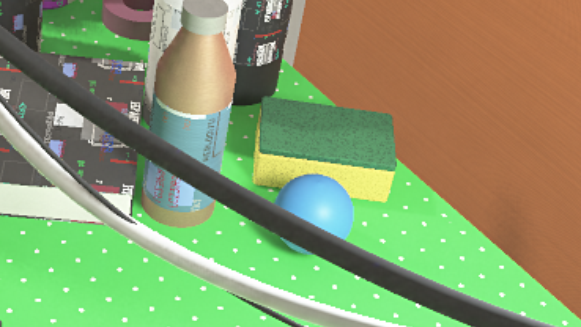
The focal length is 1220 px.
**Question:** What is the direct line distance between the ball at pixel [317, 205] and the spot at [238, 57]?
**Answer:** 0.182 m.

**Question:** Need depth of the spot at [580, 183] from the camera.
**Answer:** 1.320 m.

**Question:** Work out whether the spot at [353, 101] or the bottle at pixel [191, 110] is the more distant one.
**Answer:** The spot at [353, 101].

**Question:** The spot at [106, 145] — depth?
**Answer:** 0.878 m.

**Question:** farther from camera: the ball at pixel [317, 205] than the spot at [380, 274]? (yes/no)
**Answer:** Yes.

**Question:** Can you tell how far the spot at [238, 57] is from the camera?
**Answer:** 0.964 m.

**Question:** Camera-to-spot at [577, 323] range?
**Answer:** 0.861 m.

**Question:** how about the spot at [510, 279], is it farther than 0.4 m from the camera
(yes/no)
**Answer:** Yes.

